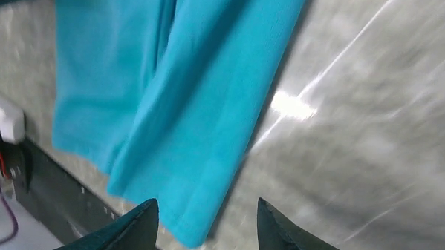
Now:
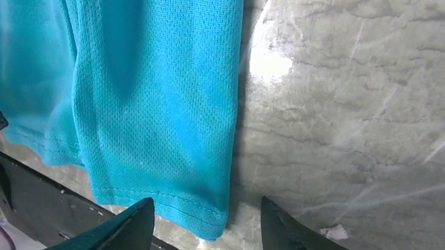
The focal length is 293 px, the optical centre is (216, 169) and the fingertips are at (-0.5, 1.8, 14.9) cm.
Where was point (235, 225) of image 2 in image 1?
[222, 249]
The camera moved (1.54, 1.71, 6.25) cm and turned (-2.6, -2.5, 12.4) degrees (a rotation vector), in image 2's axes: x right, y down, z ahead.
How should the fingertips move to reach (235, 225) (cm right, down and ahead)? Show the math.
In image 1: (222, 249)
Lens distortion: small
Corrected for the turn = (222, 249) rotated by (2.6, 2.5, -12.4) degrees = (250, 231)
Shift in x = 250 − 235 = 15 px
Pixels from centre = 250 − 216 = 34 px
Depth = (focal length × move right − pixels from centre × move ahead) / shift = (293 × 1.54 − 34 × 6.25) / 15 = (451.22 − 212.5) / 15 = 238.72 / 15 = 15.9 cm
Right of the camera = (x − centre x) × depth / focal length = (235 − 216) × 15.9 / 293 = 1.0 cm
Down from the camera = (y − centre y) × depth / focal length = (225 − 169) × 15.9 / 293 = 3.0 cm
From the fingertips = (right, down, depth) − fingertips = (1.0, 3.0, 15.9) − (-0.5, 1.8, 14.9) = (1.5, 1.2, 1.0) cm
Would closing now pinch that exact spot? maybe
